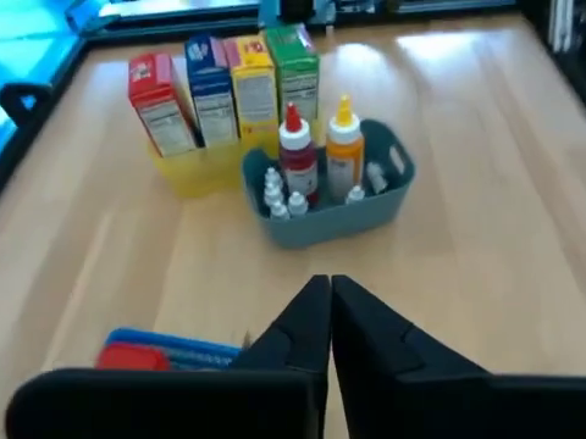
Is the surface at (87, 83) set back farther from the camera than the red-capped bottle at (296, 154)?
Yes.
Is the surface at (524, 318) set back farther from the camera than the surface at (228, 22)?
No.
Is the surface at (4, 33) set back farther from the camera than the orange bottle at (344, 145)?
Yes.
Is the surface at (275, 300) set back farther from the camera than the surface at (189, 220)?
No.
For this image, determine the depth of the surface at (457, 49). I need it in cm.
About 57.8 cm.
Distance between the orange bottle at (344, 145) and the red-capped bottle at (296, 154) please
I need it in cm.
About 4.4 cm.
